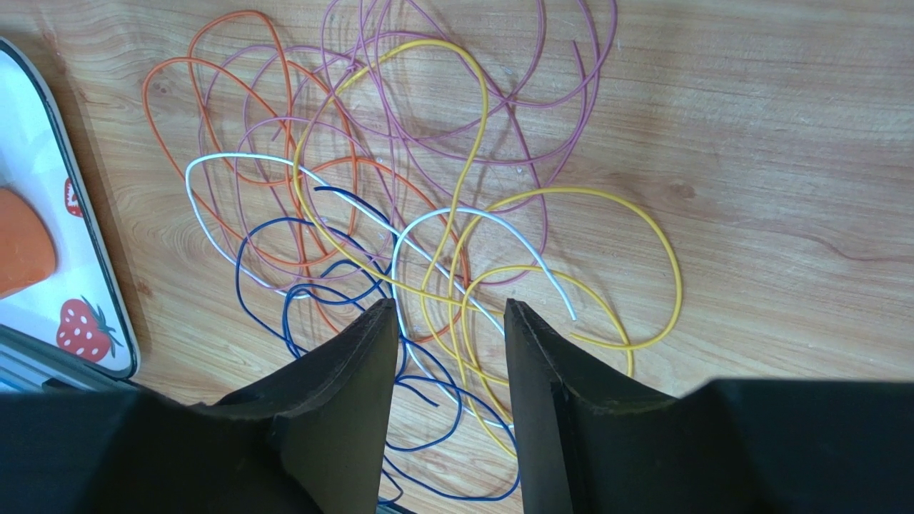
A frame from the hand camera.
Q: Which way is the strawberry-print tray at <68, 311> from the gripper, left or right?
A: left
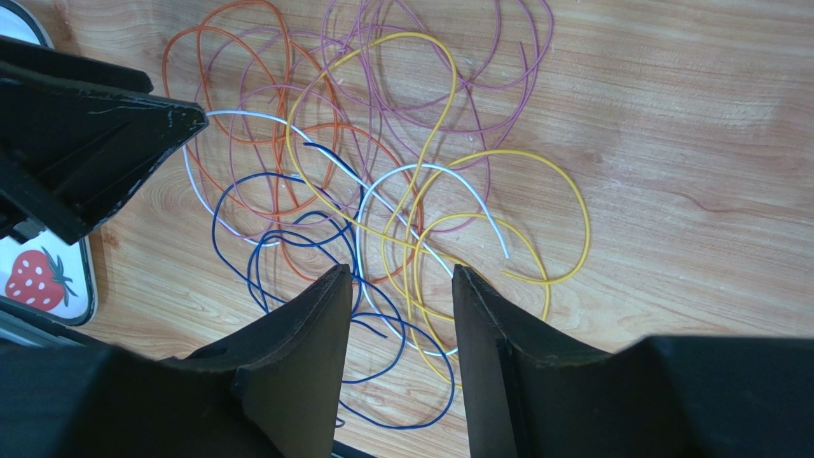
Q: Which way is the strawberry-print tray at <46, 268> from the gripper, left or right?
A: left
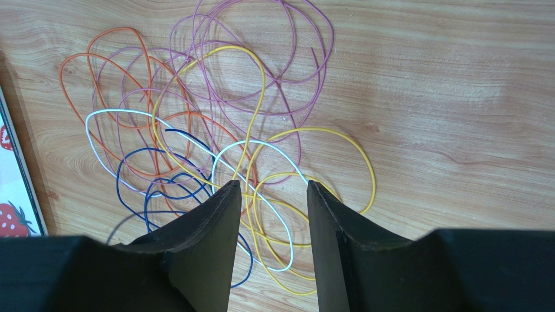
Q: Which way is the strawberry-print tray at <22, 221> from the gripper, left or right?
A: left
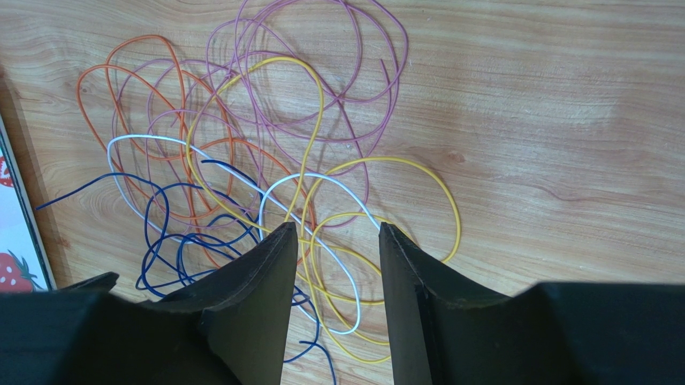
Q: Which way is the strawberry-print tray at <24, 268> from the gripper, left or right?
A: left
